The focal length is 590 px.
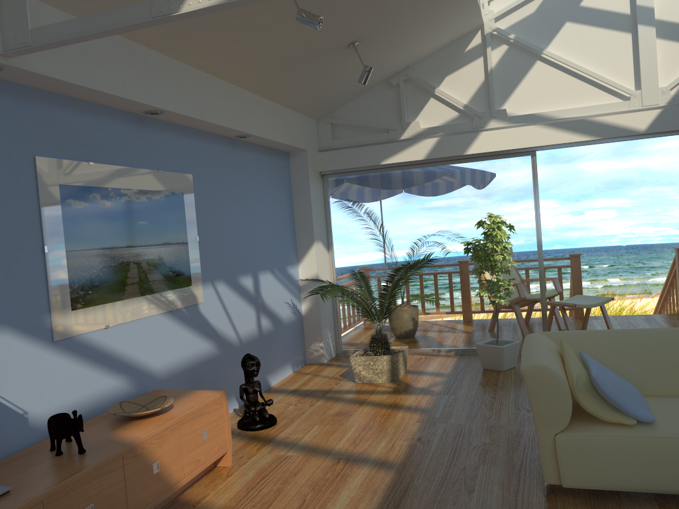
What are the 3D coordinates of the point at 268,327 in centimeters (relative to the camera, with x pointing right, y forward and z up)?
(-65, 533, -66)

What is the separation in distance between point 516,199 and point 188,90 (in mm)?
3346

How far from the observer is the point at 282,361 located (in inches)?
220

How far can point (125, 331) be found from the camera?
3.51m

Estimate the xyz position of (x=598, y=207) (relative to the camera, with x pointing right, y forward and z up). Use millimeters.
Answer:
(5087, 11551, 931)

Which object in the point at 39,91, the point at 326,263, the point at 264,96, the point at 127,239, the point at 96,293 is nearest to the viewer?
the point at 39,91

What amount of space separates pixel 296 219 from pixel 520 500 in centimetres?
383

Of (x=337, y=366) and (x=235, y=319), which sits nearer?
(x=235, y=319)

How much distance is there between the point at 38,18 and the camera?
9.09 feet

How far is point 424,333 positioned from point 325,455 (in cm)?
279

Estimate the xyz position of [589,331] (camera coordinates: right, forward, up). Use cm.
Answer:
(146, 344, -45)

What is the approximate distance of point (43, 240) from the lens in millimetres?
2961

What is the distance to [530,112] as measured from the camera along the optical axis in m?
5.66

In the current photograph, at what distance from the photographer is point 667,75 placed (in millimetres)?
5278

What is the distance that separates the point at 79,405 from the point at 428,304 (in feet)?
12.4

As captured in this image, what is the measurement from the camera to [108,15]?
2385 mm

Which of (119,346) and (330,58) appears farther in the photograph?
(330,58)

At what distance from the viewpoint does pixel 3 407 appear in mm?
2688

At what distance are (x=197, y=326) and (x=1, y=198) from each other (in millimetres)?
1775

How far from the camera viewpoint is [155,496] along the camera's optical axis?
2836mm

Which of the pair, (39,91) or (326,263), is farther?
(326,263)

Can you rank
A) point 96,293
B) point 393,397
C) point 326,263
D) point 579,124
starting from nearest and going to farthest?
point 96,293
point 393,397
point 579,124
point 326,263

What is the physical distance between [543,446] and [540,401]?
0.22 metres
